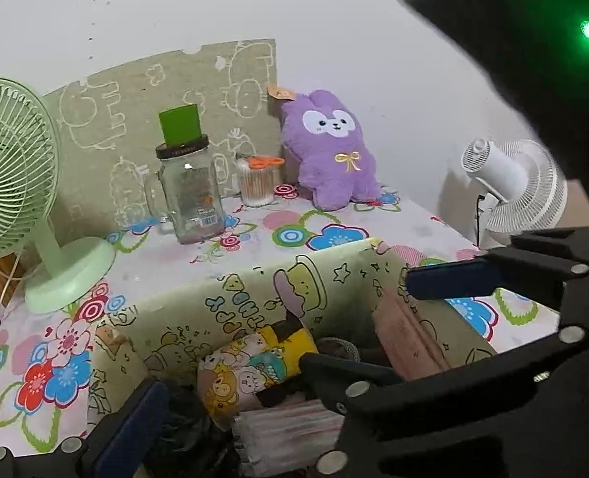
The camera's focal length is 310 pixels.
pixel x=289, y=312 depth from viewpoint: 8 in
farthest of pixel x=267, y=381 and pixel x=258, y=178: pixel x=258, y=178
pixel x=52, y=306 z-depth: 12 in
pixel x=422, y=48 or pixel x=38, y=313 farther away: pixel x=422, y=48
depth of pixel x=208, y=223: 16 in
